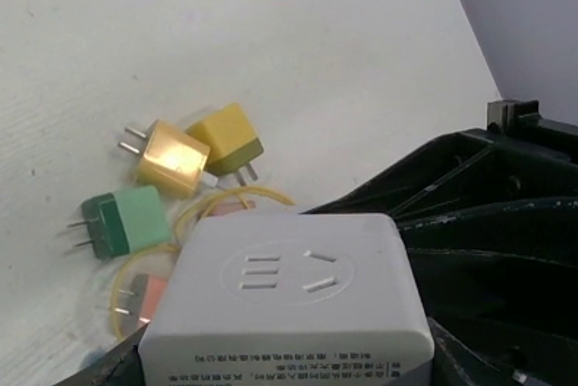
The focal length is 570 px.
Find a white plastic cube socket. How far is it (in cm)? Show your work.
Location: (294, 316)
Opposite edges: (146, 376), (429, 369)
Size in the image = √((429 − 146)² + (376 − 369)²) = 283 px
Actual size ≈ 5.7 cm
Distance from the camera = focal length × actual size / size in the image = 570 × 5.7 / 283 = 11.5 cm
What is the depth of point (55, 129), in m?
0.370
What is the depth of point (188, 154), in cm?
39.9
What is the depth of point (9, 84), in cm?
35.4
